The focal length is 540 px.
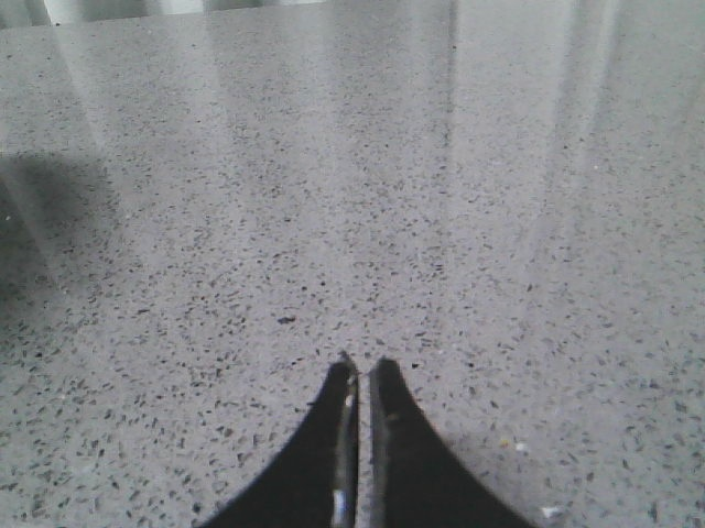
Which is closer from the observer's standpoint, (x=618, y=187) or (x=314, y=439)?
(x=314, y=439)

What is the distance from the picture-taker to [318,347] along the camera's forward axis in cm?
18.1

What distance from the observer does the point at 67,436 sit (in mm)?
159

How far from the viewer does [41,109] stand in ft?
1.234

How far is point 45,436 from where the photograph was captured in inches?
6.27

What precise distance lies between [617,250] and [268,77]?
11.24 inches

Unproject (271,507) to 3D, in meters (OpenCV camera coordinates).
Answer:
(-0.010, 0.031, 0.066)

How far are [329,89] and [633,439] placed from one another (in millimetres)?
298

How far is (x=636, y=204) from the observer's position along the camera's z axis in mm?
238

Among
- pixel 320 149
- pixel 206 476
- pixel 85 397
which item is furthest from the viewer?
pixel 320 149

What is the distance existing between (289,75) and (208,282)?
24.1cm

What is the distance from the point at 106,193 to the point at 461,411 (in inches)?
8.31

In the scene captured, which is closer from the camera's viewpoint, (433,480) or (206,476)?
(433,480)

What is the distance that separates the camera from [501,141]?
29.5 cm

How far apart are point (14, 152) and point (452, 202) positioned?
0.849 feet

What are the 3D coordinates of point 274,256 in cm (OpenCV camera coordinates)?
(-3.4, 0.2, 22.3)

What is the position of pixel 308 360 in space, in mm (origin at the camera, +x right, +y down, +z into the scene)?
(-16, 35, 177)

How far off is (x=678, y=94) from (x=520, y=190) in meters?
0.158

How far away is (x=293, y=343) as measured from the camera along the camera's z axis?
18.3cm

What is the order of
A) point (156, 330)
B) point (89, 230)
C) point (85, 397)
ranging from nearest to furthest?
1. point (85, 397)
2. point (156, 330)
3. point (89, 230)

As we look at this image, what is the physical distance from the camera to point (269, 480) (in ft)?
0.238

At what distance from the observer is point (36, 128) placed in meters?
0.349

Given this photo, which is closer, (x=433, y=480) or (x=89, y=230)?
(x=433, y=480)
